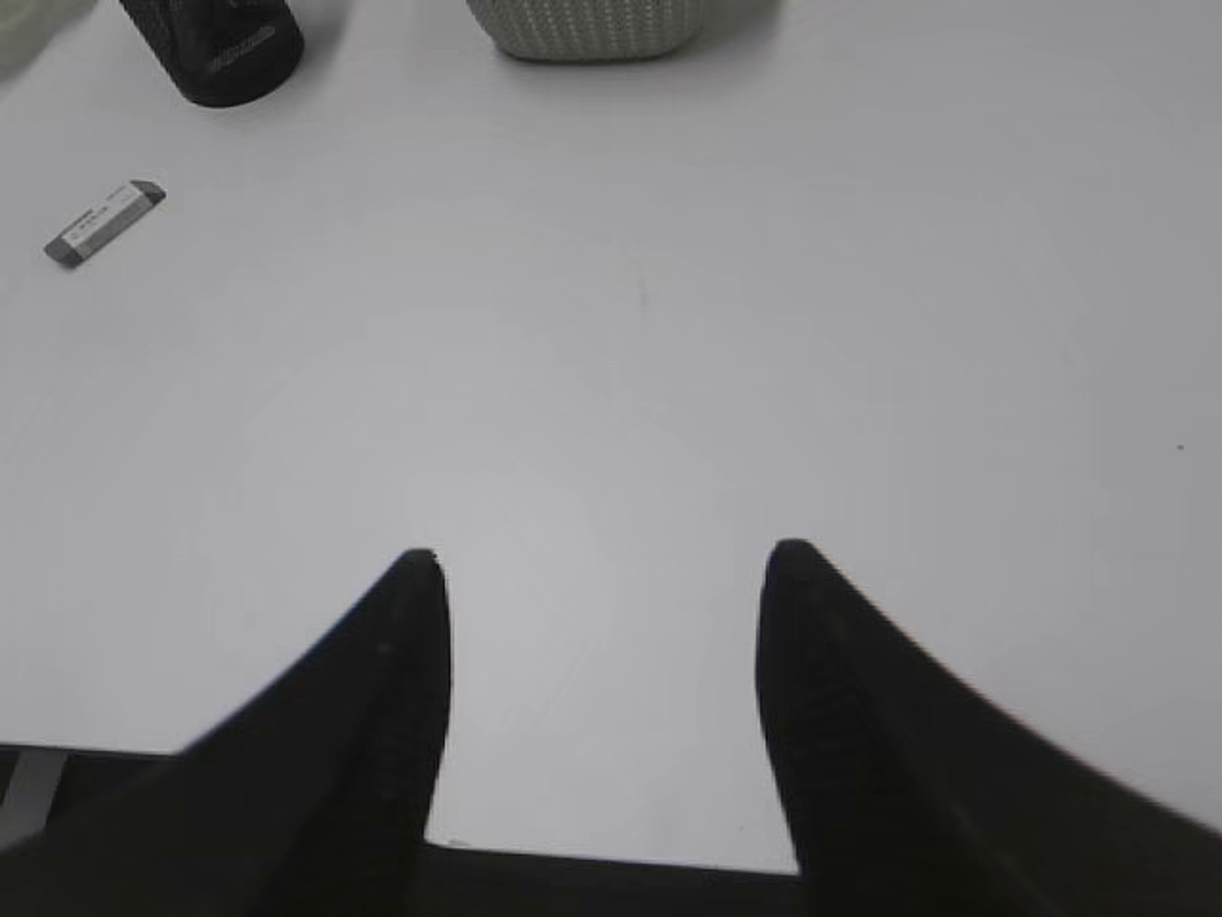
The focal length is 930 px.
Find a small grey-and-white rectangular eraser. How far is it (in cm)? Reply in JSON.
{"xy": [104, 220], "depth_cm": 48.7}
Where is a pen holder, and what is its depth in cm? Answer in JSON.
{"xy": [596, 39], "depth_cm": 48.8}
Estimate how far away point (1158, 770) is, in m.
0.307
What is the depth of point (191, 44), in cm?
50.2
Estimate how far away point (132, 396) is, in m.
0.439
